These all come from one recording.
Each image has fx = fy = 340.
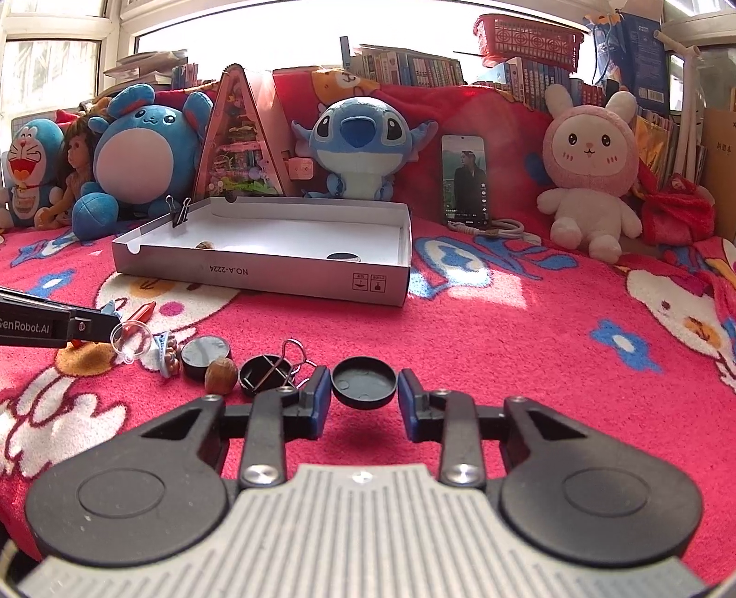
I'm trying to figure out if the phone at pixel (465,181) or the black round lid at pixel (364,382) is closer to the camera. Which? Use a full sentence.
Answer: When the phone at pixel (465,181) and the black round lid at pixel (364,382) are compared by distance to the camera, the closer is the black round lid.
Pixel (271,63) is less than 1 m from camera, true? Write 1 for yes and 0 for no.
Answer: 1
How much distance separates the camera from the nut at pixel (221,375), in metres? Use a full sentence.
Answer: Measured from the camera, the nut at pixel (221,375) is 0.177 m away.
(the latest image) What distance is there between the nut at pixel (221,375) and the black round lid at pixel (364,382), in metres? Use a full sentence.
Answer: distance from the nut at pixel (221,375) to the black round lid at pixel (364,382) is roughly 0.081 m
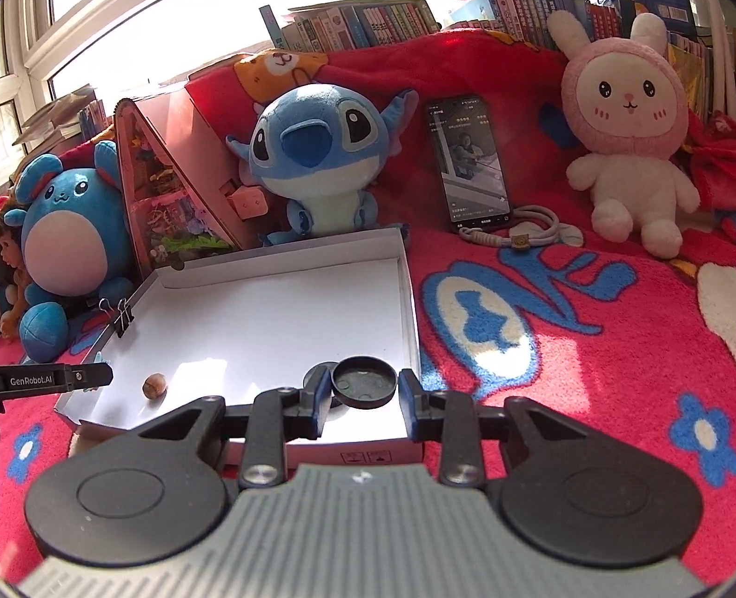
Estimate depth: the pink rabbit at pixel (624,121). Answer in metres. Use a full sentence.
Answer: By my estimate, the pink rabbit at pixel (624,121) is 0.256 m from the camera.
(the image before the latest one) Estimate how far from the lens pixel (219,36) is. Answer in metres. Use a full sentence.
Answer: The estimated depth of pixel (219,36) from the camera is 0.649 m.
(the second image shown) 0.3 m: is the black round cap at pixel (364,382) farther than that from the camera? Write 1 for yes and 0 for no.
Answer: 0
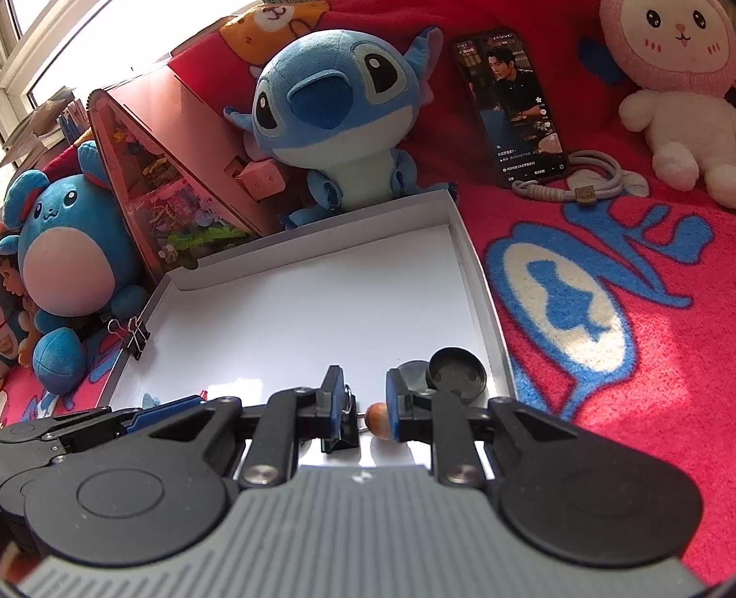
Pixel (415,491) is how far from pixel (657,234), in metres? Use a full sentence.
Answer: The direct distance between pixel (657,234) and pixel (415,491) works out to 0.277 m.
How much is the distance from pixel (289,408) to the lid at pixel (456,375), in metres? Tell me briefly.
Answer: Straight-line distance, pixel (289,408) to the lid at pixel (456,375): 0.116 m.
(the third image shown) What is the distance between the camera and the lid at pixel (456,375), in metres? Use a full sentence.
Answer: The depth of the lid at pixel (456,375) is 0.179 m.
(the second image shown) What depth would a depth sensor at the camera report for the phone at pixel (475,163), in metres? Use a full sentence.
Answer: The depth of the phone at pixel (475,163) is 0.365 m.
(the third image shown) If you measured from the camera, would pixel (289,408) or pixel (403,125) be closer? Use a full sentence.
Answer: Between pixel (289,408) and pixel (403,125), the one that comes first in depth is pixel (289,408).
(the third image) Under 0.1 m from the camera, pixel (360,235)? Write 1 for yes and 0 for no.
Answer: 0
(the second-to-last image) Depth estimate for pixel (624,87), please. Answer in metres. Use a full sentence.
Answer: The range from the camera to pixel (624,87) is 0.235 m.
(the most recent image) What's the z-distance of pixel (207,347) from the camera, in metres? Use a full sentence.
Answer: The camera is separated from pixel (207,347) by 0.269 m.
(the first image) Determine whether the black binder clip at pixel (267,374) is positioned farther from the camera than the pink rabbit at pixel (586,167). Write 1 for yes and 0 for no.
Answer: 0
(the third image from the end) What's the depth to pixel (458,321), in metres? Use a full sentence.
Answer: The camera's distance to pixel (458,321) comes out to 0.260 m.
